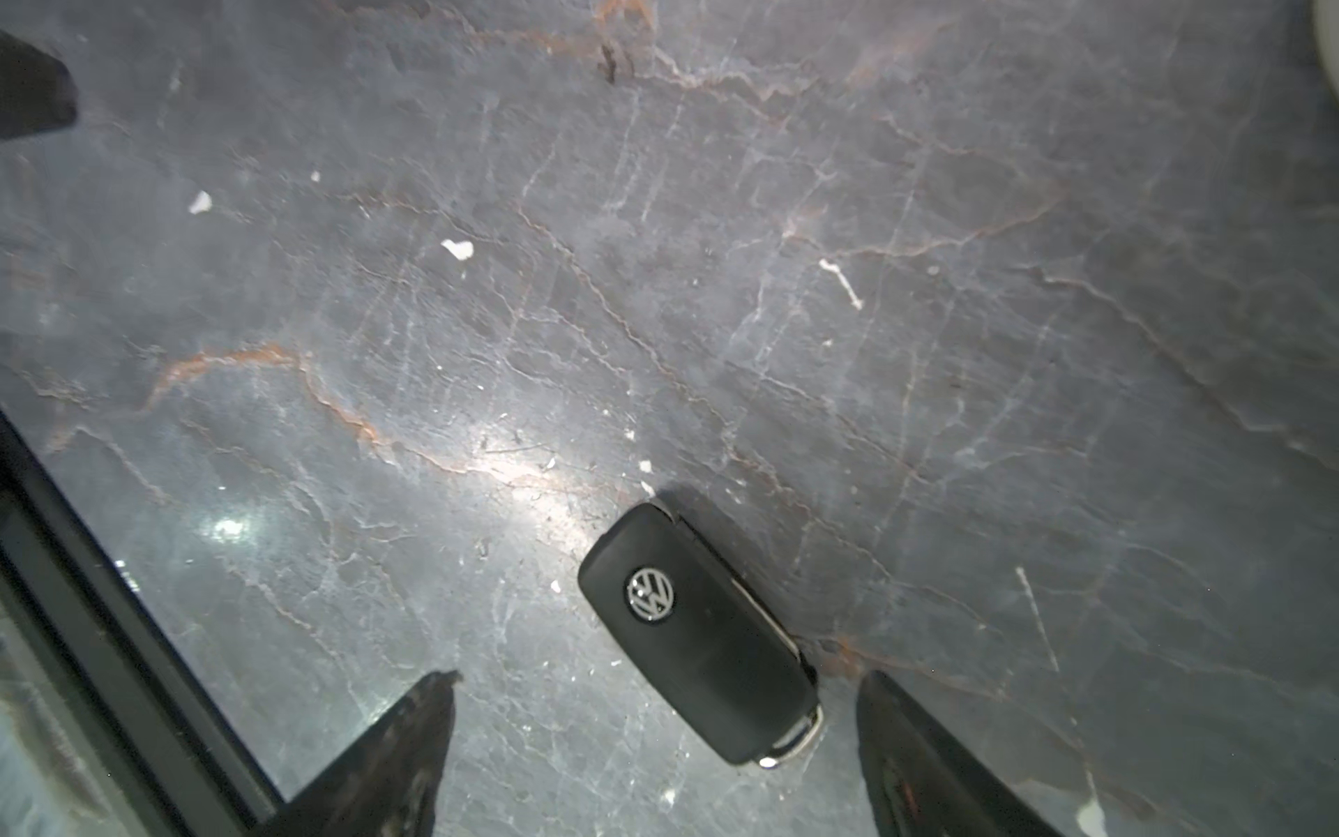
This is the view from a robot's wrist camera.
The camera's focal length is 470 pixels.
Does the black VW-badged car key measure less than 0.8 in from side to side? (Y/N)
N

